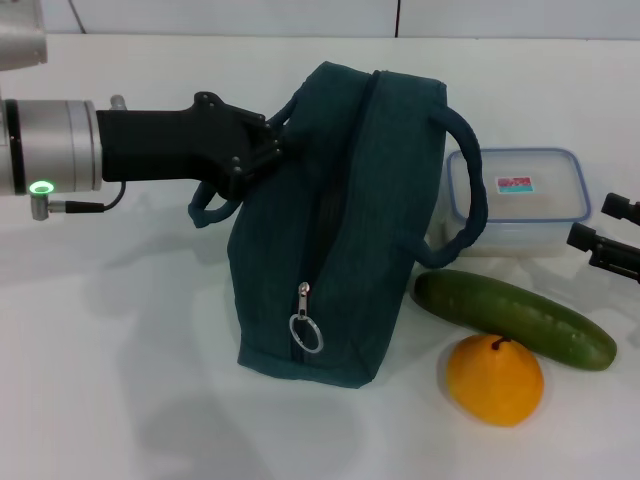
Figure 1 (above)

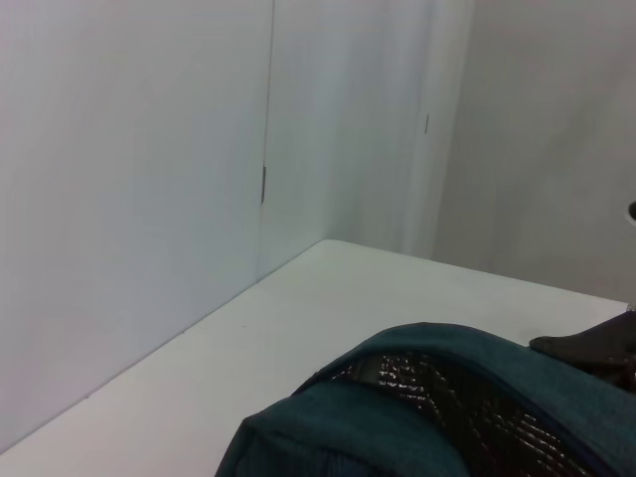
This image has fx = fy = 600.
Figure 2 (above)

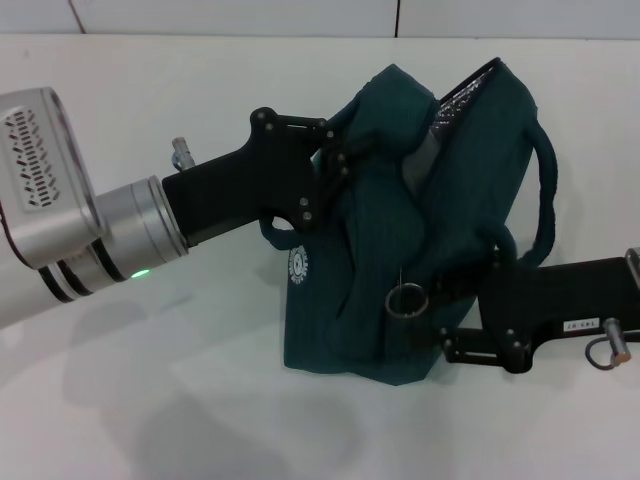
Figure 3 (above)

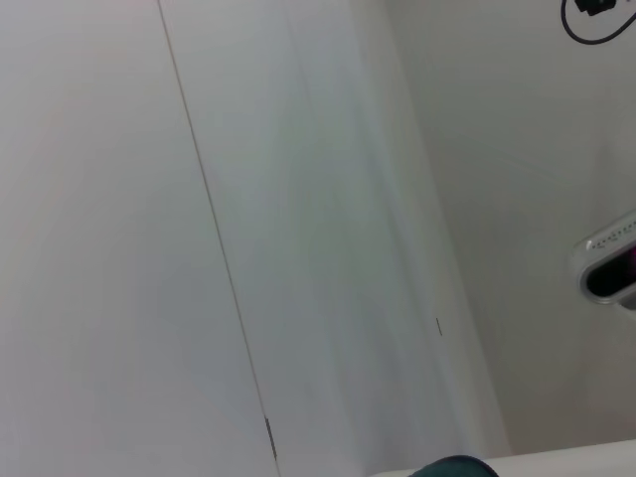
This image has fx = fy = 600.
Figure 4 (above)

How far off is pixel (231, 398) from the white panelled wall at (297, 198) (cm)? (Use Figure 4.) 34.7
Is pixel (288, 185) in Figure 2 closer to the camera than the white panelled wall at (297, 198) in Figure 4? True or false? true
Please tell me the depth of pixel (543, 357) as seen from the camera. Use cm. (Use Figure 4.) 160.6
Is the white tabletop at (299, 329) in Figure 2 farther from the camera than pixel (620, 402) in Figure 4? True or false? false
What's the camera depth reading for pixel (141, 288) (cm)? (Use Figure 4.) 55.3
